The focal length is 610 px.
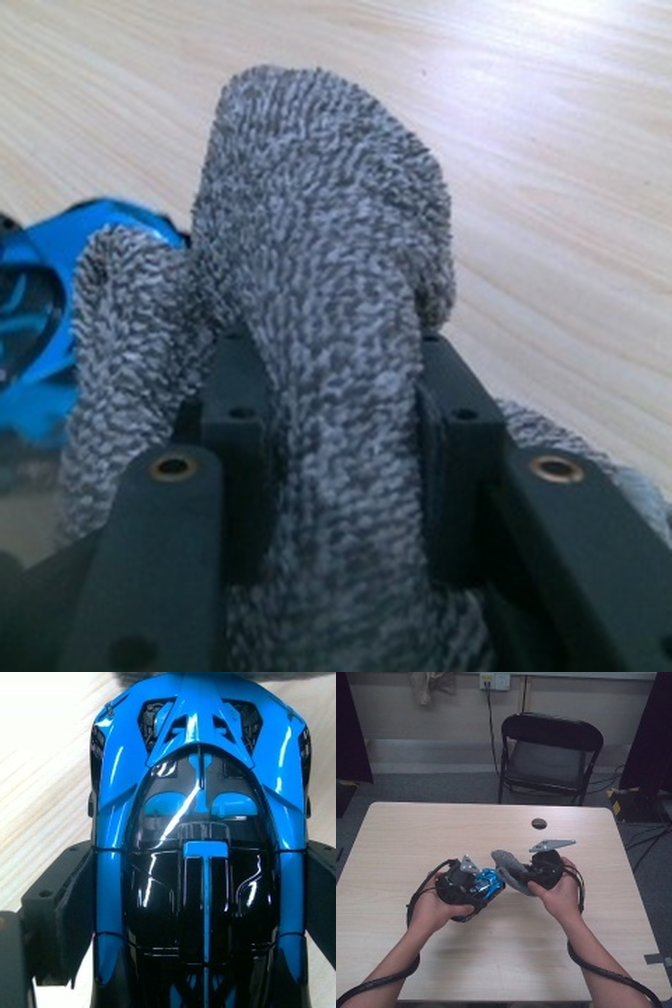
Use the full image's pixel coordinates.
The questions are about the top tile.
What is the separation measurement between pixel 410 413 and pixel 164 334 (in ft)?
0.136

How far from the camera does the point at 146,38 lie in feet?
1.227

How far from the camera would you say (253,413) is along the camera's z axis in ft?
0.241

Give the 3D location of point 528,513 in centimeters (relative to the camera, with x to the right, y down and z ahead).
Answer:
(2.0, 1.8, 6.5)

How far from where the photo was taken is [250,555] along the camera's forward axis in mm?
73

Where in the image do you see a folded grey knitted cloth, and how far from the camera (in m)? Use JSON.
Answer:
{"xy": [317, 239], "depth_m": 0.087}

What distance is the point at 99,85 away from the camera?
1.146 feet

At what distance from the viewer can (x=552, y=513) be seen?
64 mm

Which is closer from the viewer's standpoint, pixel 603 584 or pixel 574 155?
pixel 603 584

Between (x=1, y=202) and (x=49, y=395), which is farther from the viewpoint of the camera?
(x=1, y=202)

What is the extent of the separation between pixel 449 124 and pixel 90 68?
0.731 ft

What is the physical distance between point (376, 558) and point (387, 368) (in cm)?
2.3

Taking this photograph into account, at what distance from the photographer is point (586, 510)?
0.065 metres

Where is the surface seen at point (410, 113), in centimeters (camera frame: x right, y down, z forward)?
(3.6, -11.1, 30.7)

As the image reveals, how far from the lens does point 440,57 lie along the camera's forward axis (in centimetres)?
33.1

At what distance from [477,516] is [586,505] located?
1.3 cm

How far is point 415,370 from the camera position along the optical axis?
83 millimetres

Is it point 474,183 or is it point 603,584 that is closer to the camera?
point 603,584
